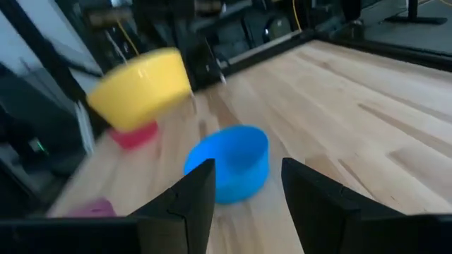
the yellow bowl at pixel (145, 85) vertical alignment error from the gripper axis, hand camera	up 1.6 centimeters
the yellow bowl at pixel (145, 85) lateral side relative to the gripper	left
fingers to the yellow bowl at pixel (145, 85) forward along the gripper's pointing direction	12.8 centimeters
fingertip distance (the blue bowl at pixel (236, 145))	25.3 centimeters
